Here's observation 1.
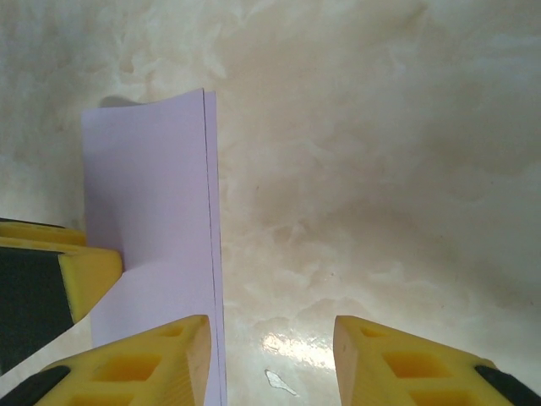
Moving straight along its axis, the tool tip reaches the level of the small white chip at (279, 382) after 3.1 centimeters.
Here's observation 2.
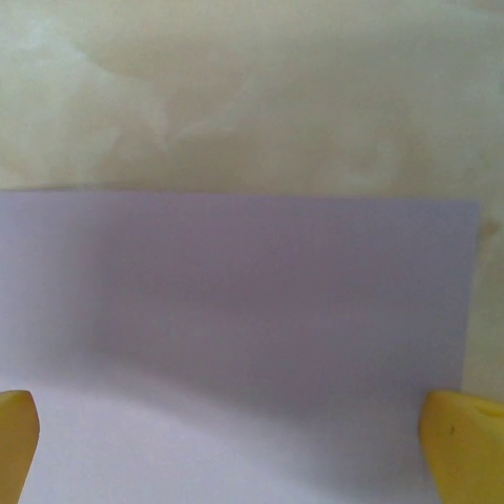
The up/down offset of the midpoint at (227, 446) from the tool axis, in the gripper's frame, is 1.7 centimeters down.
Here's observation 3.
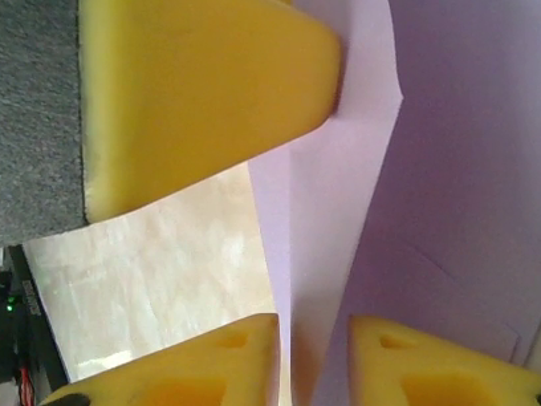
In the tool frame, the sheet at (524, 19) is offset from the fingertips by 3.3 centimeters right, 5.4 centimeters up and 1.3 centimeters forward.
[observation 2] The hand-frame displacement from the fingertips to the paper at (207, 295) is 0.5 centimeters left, 1.9 centimeters up and 1.9 centimeters forward.
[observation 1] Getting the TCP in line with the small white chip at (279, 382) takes 0.3 centimeters right and 6.4 centimeters down.
